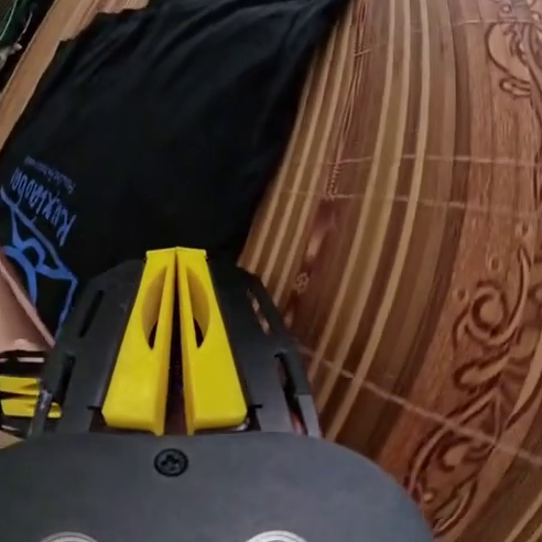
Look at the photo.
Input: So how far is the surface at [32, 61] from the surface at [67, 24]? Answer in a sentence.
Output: The distance is about 0.255 meters.
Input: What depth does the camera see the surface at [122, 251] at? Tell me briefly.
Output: About 0.289 meters.
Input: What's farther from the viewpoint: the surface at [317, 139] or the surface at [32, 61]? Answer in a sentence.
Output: That's the surface at [32, 61].
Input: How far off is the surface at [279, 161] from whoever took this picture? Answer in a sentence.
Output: It's about 0.243 meters away.
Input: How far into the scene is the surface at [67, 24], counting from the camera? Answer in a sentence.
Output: The camera is 0.621 meters from the surface at [67, 24].
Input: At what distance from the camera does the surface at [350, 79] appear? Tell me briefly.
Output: Estimated at 0.213 meters.
